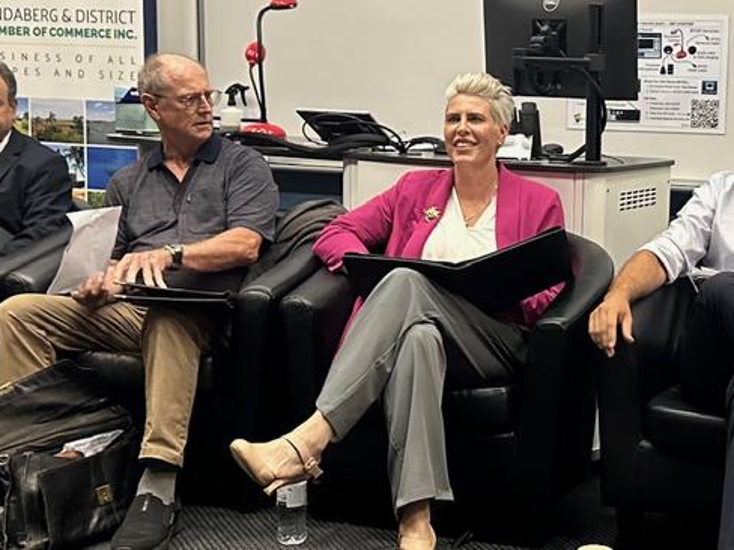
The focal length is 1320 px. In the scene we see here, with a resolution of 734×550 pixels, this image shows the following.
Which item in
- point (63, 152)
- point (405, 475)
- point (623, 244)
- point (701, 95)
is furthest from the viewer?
point (63, 152)

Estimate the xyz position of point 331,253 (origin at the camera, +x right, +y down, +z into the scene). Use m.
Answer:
(-0.09, -0.06, 3.45)

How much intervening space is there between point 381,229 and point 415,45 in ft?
5.54

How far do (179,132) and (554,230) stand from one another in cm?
115

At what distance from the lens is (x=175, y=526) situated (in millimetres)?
3315

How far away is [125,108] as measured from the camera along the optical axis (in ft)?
17.2

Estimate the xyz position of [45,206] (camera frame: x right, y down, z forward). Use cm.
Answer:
(-94, -20, 386)

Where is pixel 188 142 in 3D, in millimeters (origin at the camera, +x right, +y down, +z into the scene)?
(-496, -370, 3669)

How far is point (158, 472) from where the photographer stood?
3.28 meters

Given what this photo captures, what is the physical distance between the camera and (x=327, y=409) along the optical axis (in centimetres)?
305

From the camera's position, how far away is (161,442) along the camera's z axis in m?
3.27

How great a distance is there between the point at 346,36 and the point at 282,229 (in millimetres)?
1717

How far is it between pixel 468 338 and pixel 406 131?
212 centimetres

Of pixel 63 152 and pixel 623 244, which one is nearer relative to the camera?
pixel 623 244

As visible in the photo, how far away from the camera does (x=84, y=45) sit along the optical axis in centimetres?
530

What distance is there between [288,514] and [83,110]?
255 cm

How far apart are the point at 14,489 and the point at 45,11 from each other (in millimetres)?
2769

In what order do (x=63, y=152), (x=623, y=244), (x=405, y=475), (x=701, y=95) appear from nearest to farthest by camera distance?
(x=405, y=475) < (x=623, y=244) < (x=701, y=95) < (x=63, y=152)

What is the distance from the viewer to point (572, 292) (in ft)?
10.5

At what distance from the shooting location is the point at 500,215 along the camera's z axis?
3.39 meters

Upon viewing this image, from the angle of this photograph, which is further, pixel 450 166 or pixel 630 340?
pixel 450 166

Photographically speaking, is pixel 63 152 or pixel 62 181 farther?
pixel 63 152

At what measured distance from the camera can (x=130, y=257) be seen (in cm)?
342
